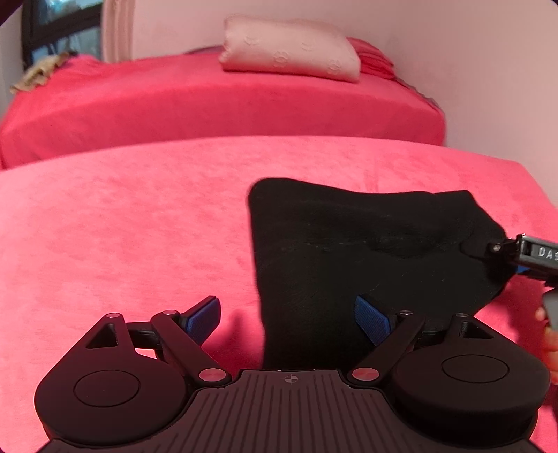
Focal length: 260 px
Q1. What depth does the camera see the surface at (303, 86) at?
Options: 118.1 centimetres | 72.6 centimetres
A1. 72.6 centimetres

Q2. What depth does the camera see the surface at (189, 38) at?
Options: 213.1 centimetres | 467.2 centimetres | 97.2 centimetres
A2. 97.2 centimetres

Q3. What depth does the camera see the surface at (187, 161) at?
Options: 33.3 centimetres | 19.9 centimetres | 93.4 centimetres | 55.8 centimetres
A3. 33.3 centimetres

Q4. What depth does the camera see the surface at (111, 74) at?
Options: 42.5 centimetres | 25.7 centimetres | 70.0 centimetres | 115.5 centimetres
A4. 70.0 centimetres

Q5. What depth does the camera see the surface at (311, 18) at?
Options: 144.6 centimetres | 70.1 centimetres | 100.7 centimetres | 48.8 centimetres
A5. 100.7 centimetres

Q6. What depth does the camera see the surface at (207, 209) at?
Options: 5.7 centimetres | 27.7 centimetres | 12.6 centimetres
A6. 27.7 centimetres

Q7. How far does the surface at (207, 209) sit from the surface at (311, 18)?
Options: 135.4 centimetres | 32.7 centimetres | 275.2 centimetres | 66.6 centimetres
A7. 135.4 centimetres

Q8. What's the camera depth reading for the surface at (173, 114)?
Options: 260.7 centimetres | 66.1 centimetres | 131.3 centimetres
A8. 66.1 centimetres

